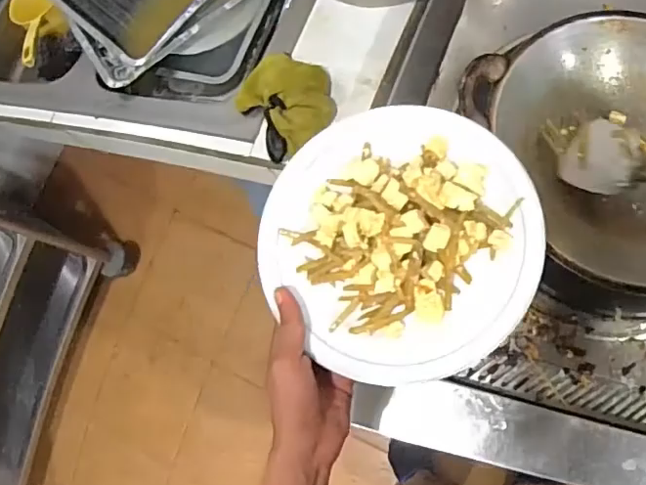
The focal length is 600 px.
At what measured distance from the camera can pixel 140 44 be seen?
2.951ft

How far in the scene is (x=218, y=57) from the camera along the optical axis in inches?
36.16

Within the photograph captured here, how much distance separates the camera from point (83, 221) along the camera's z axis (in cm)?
164.0

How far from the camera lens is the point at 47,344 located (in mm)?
1410

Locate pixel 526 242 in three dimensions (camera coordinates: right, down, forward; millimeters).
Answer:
(157, -2, 450)

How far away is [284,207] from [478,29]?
1.374ft

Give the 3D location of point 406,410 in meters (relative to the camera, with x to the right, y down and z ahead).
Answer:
(0.088, 0.181, 0.626)

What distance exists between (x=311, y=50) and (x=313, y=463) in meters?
0.596

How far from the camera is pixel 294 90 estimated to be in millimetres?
773

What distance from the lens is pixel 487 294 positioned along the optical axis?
1.487ft

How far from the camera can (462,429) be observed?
60.6 centimetres

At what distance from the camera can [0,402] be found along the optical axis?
56.29 inches

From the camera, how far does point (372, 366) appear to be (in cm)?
46.4

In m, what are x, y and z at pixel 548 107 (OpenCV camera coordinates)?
(0.244, -0.159, 0.635)
